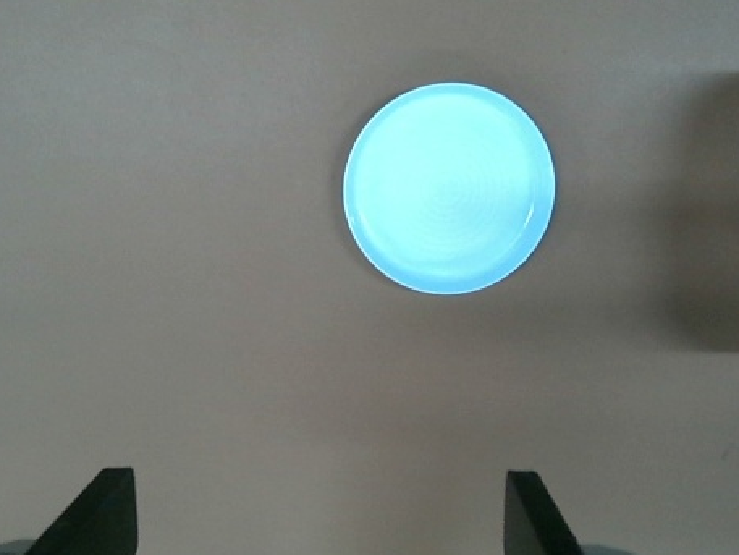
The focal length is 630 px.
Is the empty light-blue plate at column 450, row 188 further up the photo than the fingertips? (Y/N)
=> Y.
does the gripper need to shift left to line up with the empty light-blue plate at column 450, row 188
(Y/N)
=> N
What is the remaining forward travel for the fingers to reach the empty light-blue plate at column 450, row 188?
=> About 41.3 cm along the axis.
